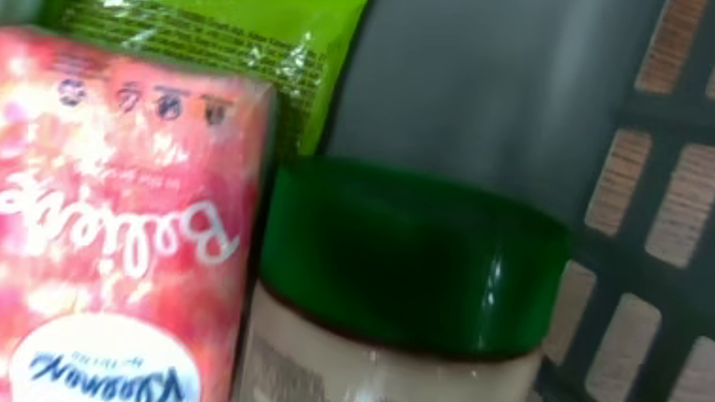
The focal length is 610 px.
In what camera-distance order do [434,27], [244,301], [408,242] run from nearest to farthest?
[408,242] < [244,301] < [434,27]

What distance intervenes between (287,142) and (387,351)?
0.062 m

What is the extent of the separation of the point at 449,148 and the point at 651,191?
0.052 m

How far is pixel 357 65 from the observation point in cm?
16.1

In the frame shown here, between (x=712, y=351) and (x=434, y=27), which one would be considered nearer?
(x=712, y=351)

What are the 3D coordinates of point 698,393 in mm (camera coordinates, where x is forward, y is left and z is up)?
(117, -67, -38)

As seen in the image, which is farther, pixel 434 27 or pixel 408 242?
pixel 434 27

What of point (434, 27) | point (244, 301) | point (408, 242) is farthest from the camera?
point (434, 27)

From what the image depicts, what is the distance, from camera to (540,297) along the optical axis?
11.9 centimetres

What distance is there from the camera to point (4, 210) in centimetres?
11.8

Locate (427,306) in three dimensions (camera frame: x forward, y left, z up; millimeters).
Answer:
(108, -12, -19)

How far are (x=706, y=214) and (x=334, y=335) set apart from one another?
8.1 centimetres

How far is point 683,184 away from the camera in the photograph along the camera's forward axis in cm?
13.3

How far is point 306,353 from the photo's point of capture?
0.115 metres

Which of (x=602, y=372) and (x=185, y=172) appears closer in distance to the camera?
(x=185, y=172)

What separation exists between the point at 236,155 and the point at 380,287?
0.040 m

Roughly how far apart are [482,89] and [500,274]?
0.234 feet

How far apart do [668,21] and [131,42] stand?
0.127 m

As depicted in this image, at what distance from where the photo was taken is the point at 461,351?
0.110m

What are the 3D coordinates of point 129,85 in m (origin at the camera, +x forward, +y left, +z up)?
(0.117, 0.043, 0.022)

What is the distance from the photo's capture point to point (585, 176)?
16.3 cm

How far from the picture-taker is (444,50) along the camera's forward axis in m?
0.163

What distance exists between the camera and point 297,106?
5.86 inches
